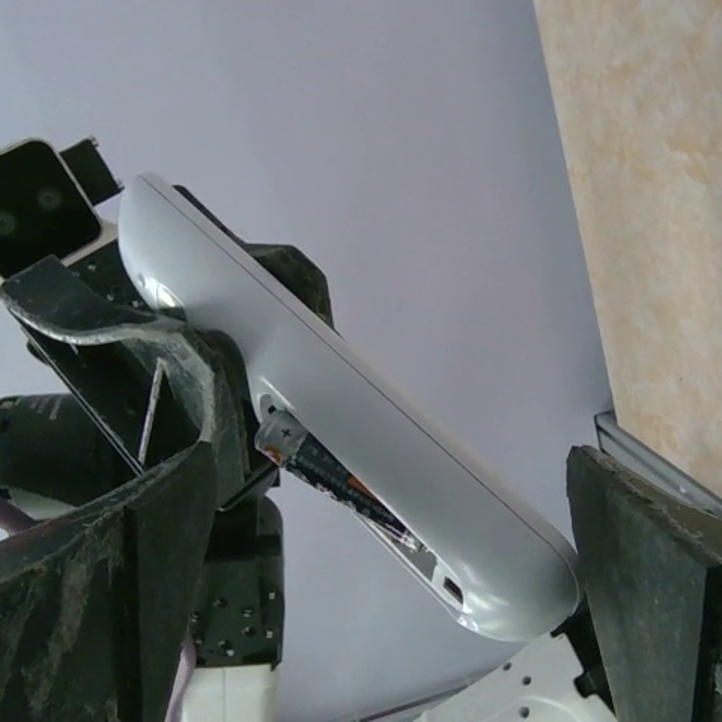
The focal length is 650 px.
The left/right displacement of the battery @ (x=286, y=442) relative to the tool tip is 0.022 m to the left.
